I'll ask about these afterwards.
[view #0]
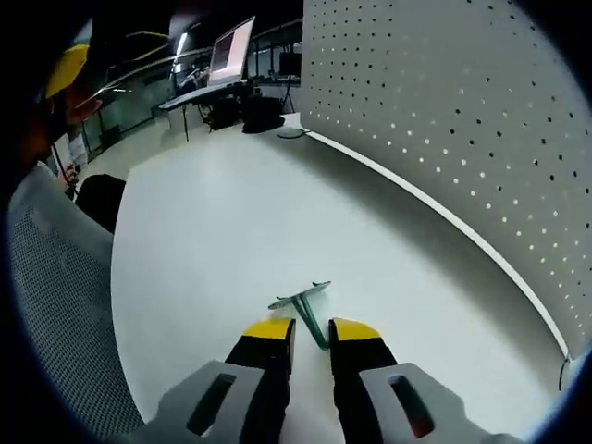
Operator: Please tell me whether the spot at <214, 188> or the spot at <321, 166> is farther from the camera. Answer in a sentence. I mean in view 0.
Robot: My answer is the spot at <321, 166>.
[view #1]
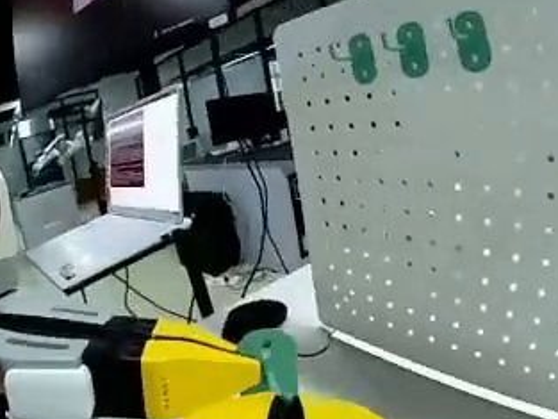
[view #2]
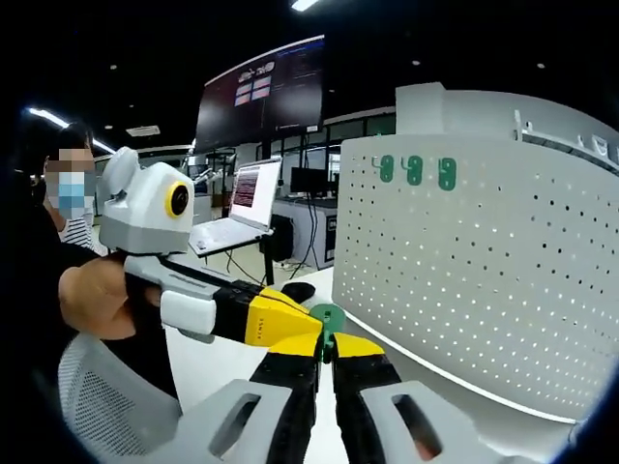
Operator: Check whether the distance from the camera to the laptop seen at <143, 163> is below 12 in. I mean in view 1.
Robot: No.
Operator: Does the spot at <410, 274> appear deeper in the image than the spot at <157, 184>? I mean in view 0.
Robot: No.
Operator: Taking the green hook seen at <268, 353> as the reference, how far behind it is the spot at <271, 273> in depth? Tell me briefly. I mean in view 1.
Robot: Something like 89.4 in.
